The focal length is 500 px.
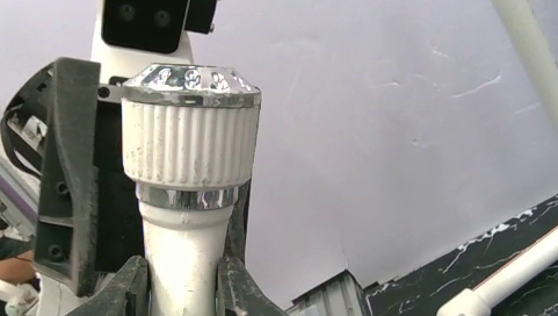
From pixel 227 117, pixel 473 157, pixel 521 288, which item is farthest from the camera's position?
pixel 473 157

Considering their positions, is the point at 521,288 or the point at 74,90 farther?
the point at 521,288

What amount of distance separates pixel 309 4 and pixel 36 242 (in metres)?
0.482

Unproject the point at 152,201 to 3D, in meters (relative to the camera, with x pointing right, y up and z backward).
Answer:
(-0.033, -0.011, -0.129)

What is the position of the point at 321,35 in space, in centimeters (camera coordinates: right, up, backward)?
(4.9, 14.5, -63.4)

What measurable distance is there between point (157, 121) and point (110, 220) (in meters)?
0.131

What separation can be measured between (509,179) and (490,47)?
175 mm

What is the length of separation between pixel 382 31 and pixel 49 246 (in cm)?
51.2

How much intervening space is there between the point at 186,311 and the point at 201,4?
0.587 ft

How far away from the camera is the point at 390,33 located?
637 mm

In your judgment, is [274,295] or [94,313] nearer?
[94,313]

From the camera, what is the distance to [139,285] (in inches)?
4.60

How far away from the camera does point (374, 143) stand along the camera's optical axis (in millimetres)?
680

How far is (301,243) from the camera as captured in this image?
0.723 m

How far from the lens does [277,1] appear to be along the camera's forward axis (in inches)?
24.41

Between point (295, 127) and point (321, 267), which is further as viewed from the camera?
point (321, 267)

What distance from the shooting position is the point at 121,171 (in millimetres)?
245

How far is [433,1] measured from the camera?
62.8 centimetres

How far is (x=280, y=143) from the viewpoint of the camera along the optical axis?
0.675 meters

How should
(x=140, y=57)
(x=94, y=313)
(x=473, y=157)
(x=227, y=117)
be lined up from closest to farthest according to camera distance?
(x=94, y=313), (x=227, y=117), (x=140, y=57), (x=473, y=157)

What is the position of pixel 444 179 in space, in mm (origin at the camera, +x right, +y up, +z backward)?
(216, -30, -699)

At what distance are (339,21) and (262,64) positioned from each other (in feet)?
0.336

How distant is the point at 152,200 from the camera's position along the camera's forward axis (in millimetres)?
129
